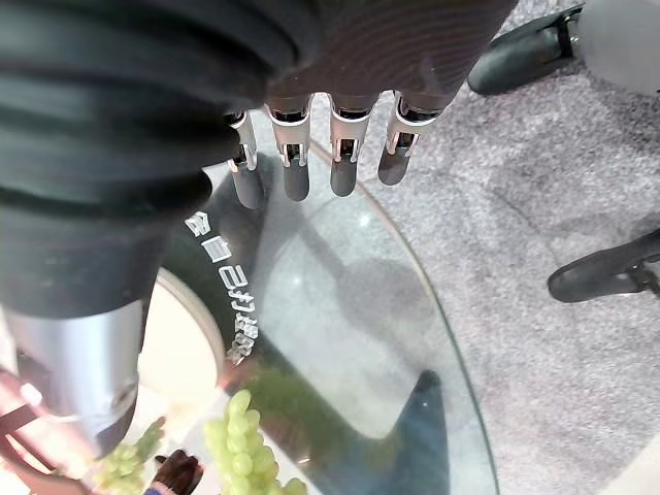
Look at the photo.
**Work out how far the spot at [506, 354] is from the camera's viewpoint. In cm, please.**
66.1 cm.

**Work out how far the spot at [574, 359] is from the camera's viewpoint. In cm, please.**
61.3 cm.

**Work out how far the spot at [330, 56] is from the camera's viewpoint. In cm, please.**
6.6 cm.

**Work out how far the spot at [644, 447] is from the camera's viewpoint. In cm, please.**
64.1 cm.

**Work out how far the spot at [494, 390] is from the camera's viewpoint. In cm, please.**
71.3 cm.

